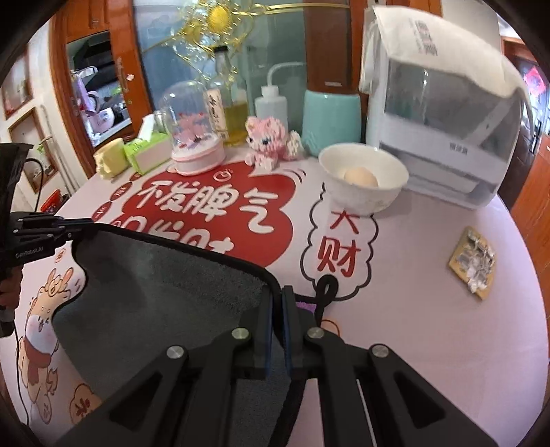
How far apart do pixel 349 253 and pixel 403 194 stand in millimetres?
160

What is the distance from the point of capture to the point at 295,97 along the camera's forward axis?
1.223ft

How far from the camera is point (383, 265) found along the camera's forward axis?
20.2cm

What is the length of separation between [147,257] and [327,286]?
16.5 cm

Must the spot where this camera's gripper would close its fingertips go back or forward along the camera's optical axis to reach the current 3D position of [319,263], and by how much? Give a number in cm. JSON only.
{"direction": "forward", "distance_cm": 8.3}

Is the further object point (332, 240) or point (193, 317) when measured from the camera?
point (332, 240)

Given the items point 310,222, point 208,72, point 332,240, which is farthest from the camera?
point 208,72

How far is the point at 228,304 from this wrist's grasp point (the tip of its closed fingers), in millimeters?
34

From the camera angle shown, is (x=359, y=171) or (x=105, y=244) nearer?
(x=105, y=244)

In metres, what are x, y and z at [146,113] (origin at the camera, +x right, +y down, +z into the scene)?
(-0.438, -0.416, 0.521)

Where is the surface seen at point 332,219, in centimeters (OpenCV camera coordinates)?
(7.0, -2.1, 25.4)

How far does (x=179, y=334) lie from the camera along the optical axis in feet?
0.448

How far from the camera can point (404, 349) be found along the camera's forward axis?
0.140m

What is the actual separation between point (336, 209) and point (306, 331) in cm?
21.3

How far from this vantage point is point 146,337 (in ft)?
0.449

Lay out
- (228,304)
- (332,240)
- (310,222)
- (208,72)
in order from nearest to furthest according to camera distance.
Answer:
(228,304) < (332,240) < (310,222) < (208,72)

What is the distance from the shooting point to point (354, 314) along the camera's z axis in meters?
0.172

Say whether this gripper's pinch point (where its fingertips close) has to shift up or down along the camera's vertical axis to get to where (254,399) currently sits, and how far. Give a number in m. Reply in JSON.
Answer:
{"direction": "down", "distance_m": 0.069}

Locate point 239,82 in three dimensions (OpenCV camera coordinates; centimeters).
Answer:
(-8.1, -34.0, 36.6)

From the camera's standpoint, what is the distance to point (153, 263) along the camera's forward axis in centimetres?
15.3

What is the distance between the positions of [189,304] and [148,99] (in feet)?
2.270

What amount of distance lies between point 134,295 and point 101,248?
8.1 cm

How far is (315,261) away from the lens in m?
0.215

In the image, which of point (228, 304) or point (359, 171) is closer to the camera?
point (228, 304)

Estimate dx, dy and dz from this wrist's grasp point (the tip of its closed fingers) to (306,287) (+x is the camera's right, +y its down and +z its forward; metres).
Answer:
(0.028, 0.012, 0.066)

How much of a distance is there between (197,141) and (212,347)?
1.227 ft

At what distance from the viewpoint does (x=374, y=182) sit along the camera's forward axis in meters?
0.232
